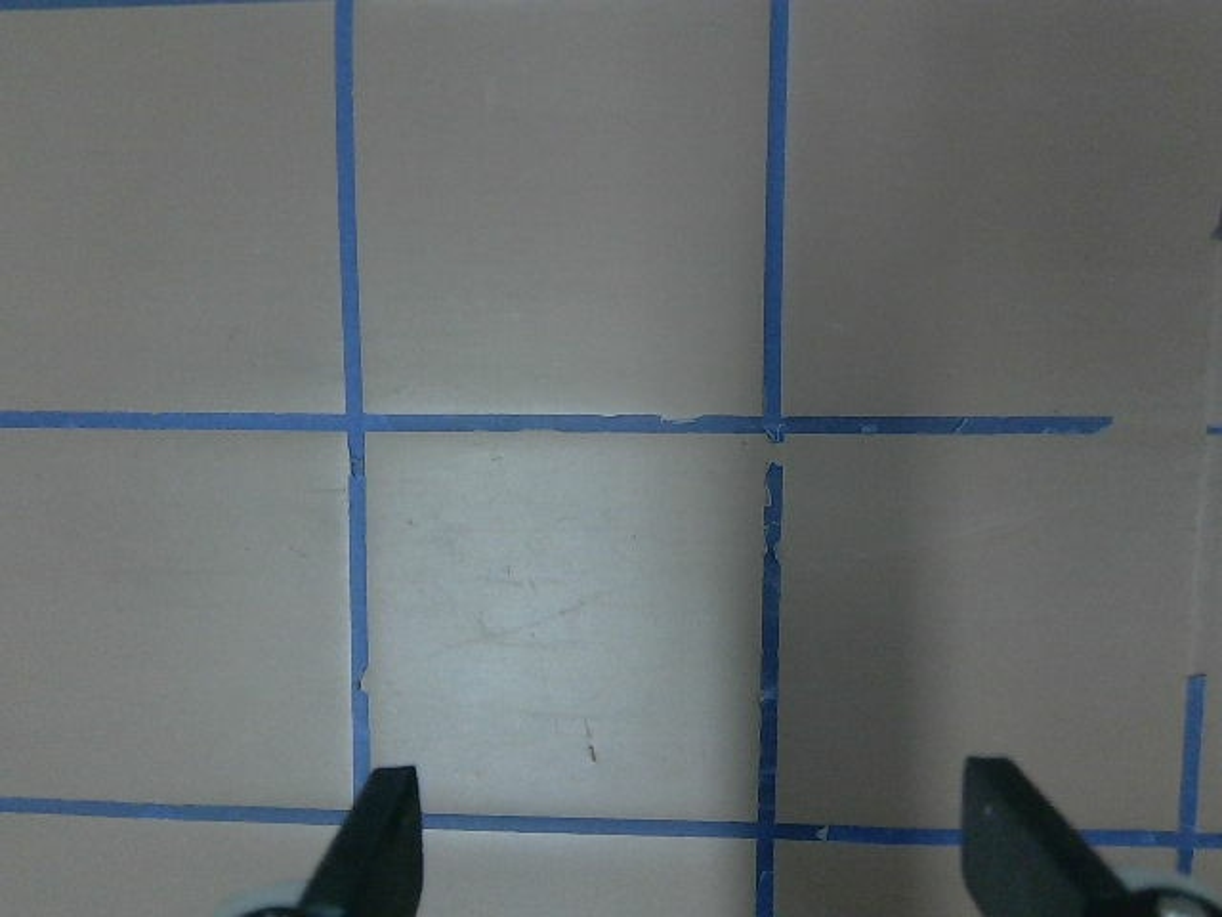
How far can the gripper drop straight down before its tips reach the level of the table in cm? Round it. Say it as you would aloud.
Thirty-five centimetres
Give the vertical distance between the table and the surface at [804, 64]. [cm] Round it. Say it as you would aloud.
Zero centimetres
